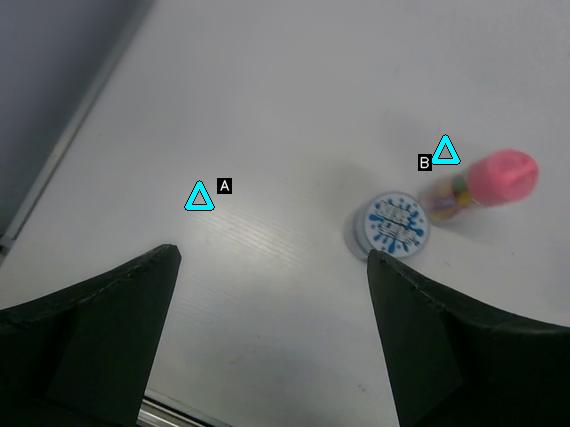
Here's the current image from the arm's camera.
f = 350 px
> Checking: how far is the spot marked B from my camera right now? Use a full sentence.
In camera coordinates, the spot marked B has a depth of 40.1 centimeters.
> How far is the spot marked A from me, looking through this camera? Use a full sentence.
Looking through the camera, the spot marked A is about 37.5 centimeters away.
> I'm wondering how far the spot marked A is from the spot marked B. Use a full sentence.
The actual distance between the spot marked B and the spot marked A is close to 28.4 centimeters.
